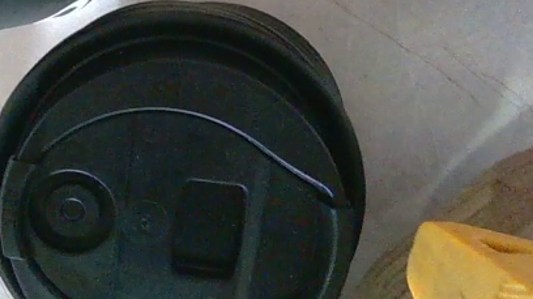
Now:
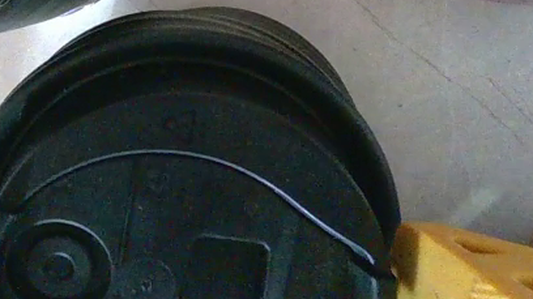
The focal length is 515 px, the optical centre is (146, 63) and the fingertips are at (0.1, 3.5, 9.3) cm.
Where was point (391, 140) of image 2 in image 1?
[360, 106]
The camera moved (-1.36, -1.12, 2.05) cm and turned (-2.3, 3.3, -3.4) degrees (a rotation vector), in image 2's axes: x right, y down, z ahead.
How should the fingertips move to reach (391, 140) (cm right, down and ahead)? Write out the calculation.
In image 1: (360, 106)
Lens distortion: small
Corrected for the turn = (360, 106) rotated by (2.3, -3.3, 3.4) degrees = (323, 96)
Disparity in x = 323 - 391 = -68 px
Pixels from centre = 323 - 146 = 177 px
Depth = (focal length × move right - pixels from centre × move ahead) / disparity = (515 × (-1.36) - 177 × 2.05) / (-68) = (-700.4 - 362.85) / (-68) = -1063.25 / (-68) = 15.6 cm
Right of the camera = (x - centre x) × depth / focal length = (391 - 146) × 15.6 / 515 = 7.4 cm
Down from the camera = (y - centre y) × depth / focal length = (140 - 63) × 15.6 / 515 = 2.3 cm
From the fingertips = (right, down, depth) - fingertips = (7.4, 2.3, 15.6) - (0.1, 3.5, 9.3) = (7.3, -1.2, 6.3) cm
Between the fingers? no
